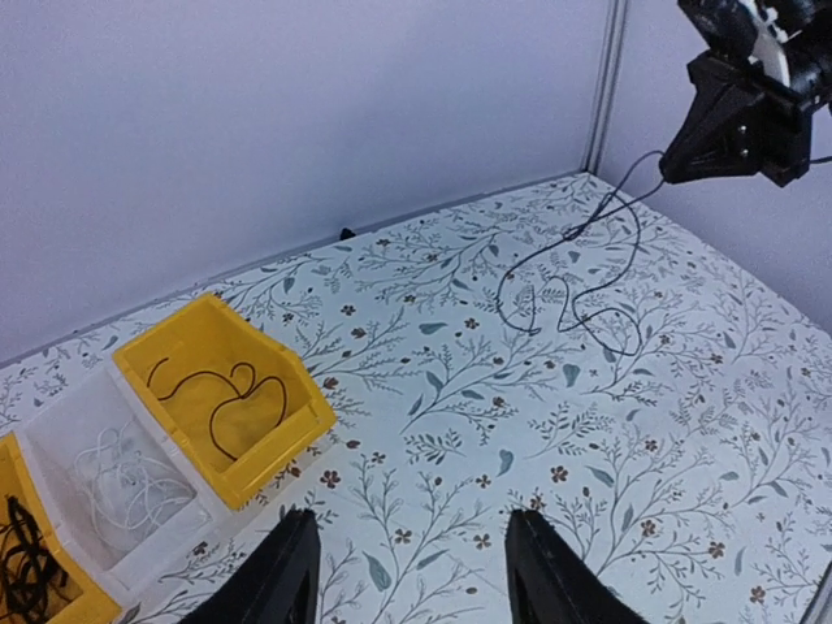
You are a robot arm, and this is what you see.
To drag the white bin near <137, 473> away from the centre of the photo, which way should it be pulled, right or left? left
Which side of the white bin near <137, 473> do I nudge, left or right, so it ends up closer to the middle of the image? left
